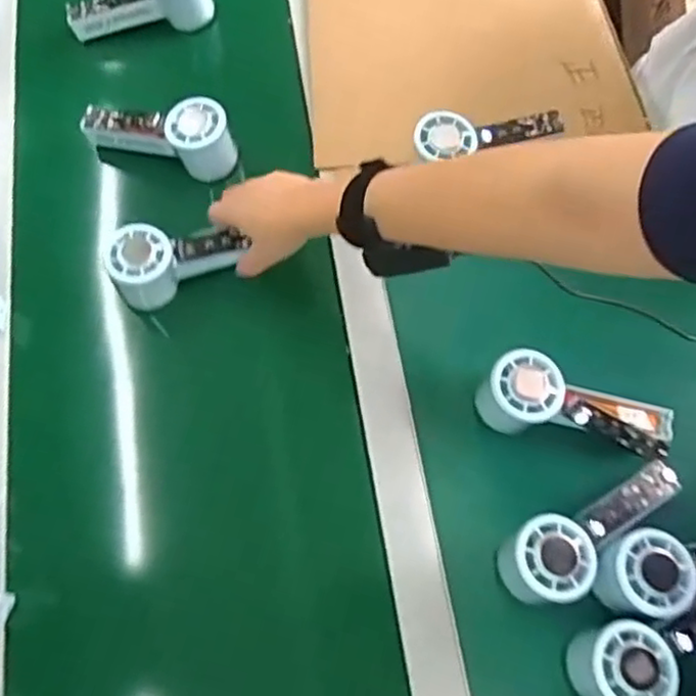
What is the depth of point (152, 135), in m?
0.644
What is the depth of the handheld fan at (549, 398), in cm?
56.7
